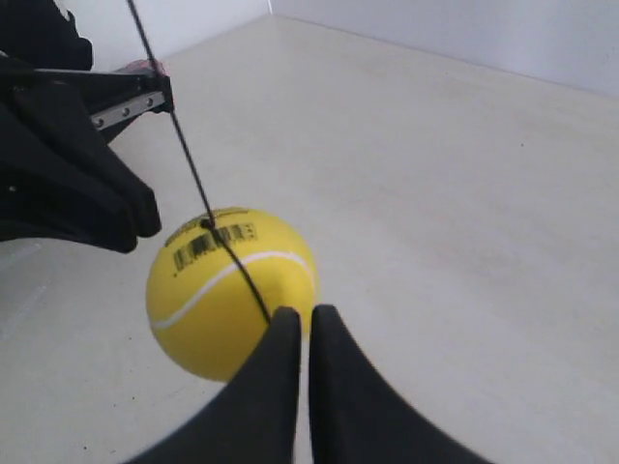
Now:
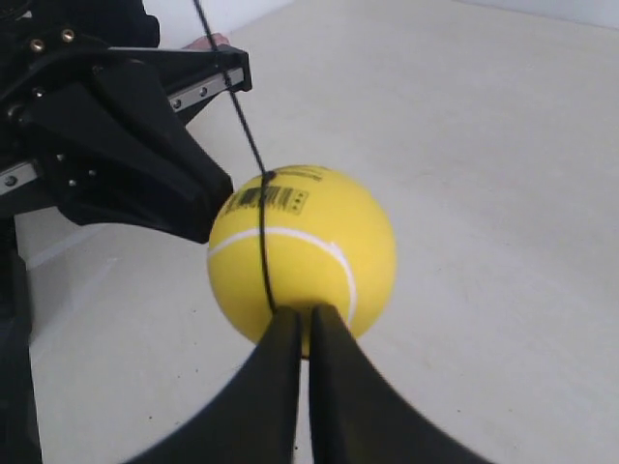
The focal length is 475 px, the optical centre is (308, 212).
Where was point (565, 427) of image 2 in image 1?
[476, 431]
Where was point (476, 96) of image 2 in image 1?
[400, 130]
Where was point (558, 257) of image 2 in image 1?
[470, 278]
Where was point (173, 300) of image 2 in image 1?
[108, 328]
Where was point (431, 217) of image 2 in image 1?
[361, 243]
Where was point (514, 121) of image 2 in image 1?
[432, 154]
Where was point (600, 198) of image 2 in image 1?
[504, 225]
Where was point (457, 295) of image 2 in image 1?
[384, 314]
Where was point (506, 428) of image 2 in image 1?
hidden
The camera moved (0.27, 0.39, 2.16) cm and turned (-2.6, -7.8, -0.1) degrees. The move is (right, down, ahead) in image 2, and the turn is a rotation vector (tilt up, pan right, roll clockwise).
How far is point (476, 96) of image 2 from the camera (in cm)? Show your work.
Match in image 1: (400, 130)
Lens distortion: small
Without the rotation = (400, 130) rotated by (2.6, 7.8, 0.1) degrees = (471, 104)
Shift in y = 104 − 96 = 8 px, too small to triangulate
Estimated depth ≈ 52.5 cm
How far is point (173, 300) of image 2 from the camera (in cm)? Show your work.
Match in image 1: (108, 328)
Lens distortion: small
Without the rotation = (108, 328) rotated by (2.6, 7.8, 0.1) degrees = (182, 300)
Shift in x = 182 − 173 = 9 px, too small to triangulate
Estimated depth ≈ 40.2 cm
